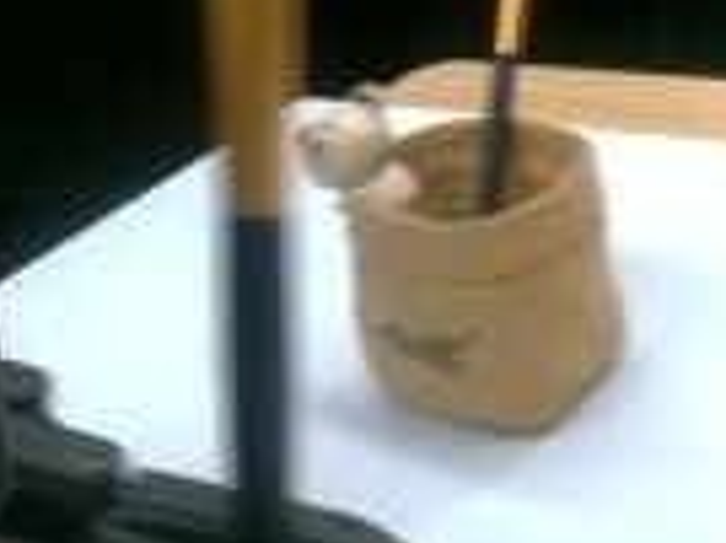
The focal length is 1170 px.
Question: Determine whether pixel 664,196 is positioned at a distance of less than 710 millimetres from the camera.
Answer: Yep

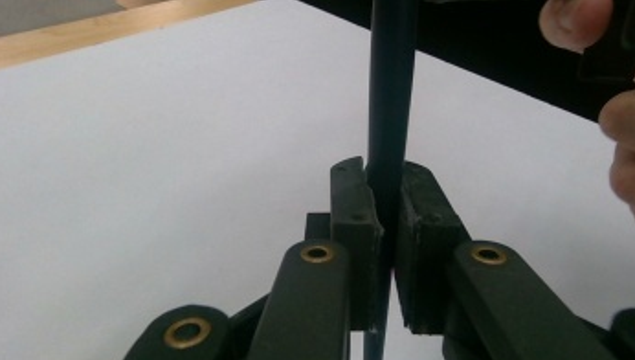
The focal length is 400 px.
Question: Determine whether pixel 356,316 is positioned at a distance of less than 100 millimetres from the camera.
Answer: Yep

